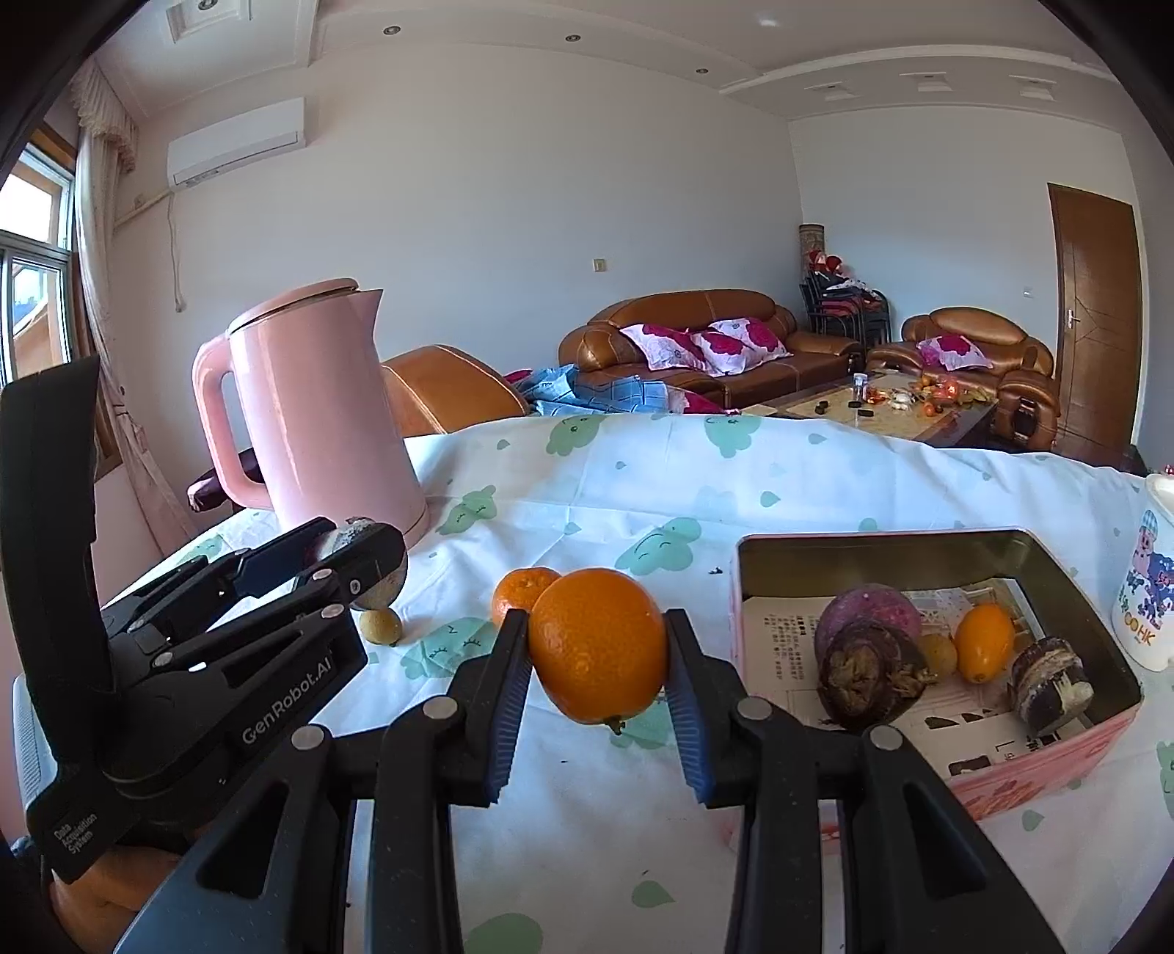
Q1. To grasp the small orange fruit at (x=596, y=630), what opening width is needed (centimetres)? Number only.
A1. 3.3

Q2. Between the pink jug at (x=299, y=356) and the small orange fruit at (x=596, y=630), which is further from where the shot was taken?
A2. pink jug

